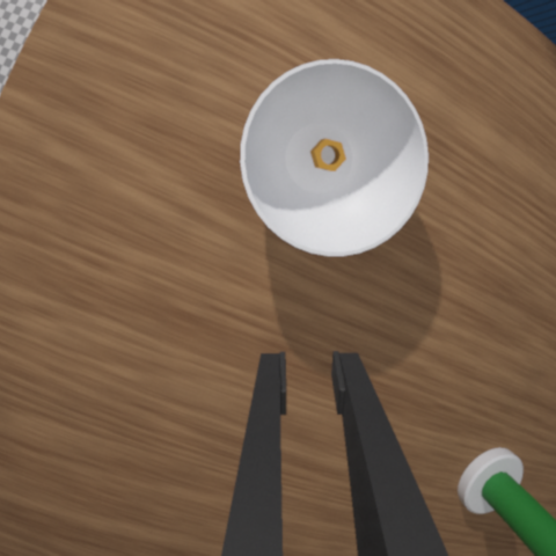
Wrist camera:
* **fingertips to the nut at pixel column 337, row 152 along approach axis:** 0.296 metres
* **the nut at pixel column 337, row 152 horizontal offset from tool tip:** 0.043 metres to the right
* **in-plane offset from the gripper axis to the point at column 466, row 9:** 0.180 metres to the right and 0.139 metres up
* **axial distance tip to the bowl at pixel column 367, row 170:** 0.303 metres
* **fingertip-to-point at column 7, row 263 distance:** 0.342 metres
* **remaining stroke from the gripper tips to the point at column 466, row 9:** 0.376 metres
